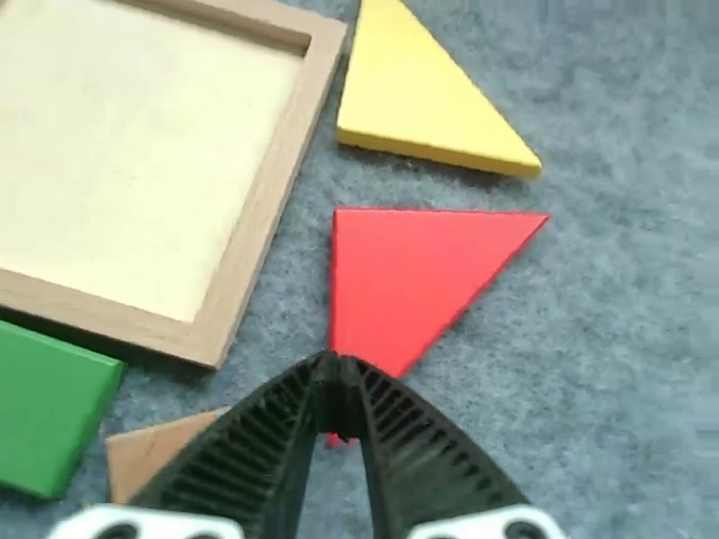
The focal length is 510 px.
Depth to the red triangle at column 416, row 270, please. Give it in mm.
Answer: 148 mm
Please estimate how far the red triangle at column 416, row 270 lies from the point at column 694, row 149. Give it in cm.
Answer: 12.2 cm
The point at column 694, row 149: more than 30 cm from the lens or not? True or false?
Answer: false
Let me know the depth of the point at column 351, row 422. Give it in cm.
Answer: 11.2 cm
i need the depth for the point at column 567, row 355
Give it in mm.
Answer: 158 mm
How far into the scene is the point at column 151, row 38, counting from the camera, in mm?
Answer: 168 mm
